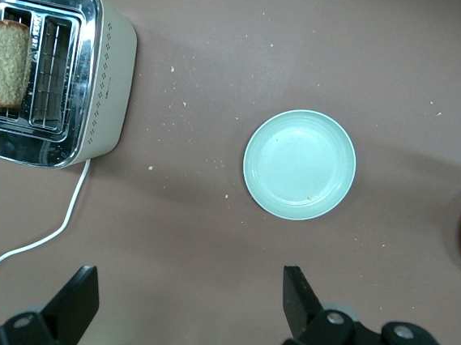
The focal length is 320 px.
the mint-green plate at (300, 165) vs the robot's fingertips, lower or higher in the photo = Higher.
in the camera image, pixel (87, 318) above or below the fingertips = Below.
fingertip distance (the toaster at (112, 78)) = 36.8cm.
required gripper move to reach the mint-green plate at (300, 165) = Right 17.2cm / up 0.5cm / forward 40.8cm.
